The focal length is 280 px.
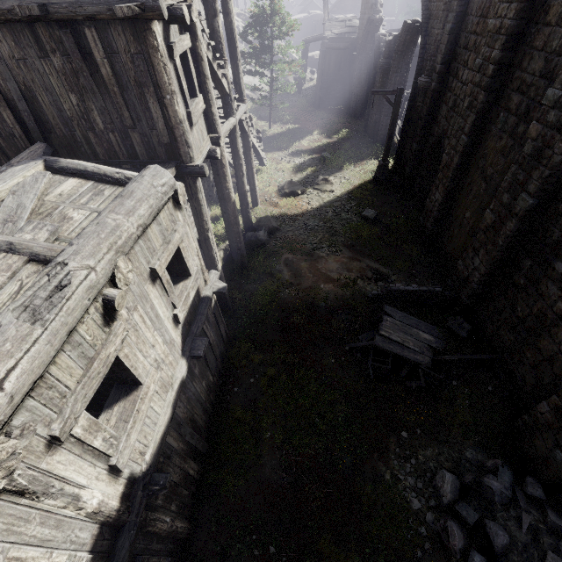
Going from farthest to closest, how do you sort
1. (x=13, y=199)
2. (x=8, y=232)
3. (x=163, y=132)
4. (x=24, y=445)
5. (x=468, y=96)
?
(x=468, y=96) → (x=163, y=132) → (x=13, y=199) → (x=8, y=232) → (x=24, y=445)

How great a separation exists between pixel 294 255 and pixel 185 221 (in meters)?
6.94

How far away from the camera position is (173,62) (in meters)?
6.07

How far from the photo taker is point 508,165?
8156 millimetres

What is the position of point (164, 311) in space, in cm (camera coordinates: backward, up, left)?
(-483, -52, 200)

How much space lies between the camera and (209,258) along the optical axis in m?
8.46

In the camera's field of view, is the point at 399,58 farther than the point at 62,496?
Yes

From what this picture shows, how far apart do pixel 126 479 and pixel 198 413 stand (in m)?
2.39

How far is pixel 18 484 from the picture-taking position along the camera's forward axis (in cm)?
239

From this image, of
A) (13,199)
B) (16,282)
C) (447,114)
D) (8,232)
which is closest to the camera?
(16,282)

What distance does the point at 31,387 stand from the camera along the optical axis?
2463 millimetres

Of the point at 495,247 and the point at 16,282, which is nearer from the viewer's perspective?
the point at 16,282

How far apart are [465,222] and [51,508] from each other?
12.5 metres

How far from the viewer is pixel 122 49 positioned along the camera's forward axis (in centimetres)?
539

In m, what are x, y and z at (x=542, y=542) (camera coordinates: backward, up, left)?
(-5.43, -5.04, -5.04)

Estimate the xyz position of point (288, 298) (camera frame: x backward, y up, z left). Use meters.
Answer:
(-10.56, -0.64, -0.28)

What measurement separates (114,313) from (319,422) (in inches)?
228

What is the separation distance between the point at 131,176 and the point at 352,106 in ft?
87.3

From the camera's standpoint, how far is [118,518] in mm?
3594

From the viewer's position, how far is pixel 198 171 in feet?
22.4

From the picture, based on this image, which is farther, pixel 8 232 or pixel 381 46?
pixel 381 46

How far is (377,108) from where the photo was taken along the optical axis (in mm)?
20672

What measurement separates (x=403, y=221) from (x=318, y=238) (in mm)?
4304
